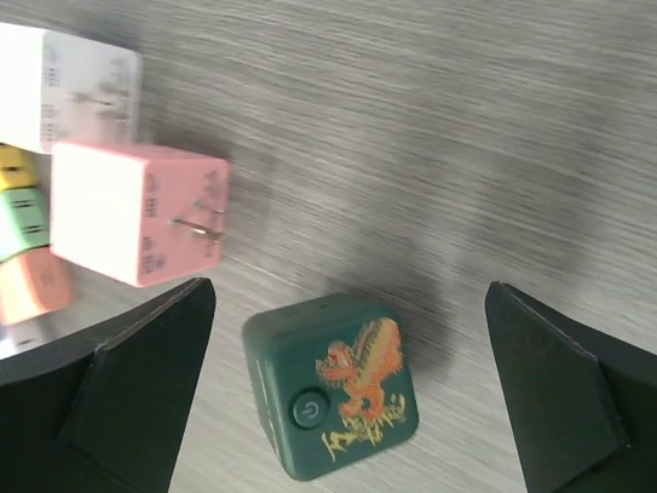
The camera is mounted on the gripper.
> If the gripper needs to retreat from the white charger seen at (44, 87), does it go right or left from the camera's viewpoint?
right
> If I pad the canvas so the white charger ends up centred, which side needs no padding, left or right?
right
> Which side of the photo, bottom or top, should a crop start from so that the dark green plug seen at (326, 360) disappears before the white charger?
bottom
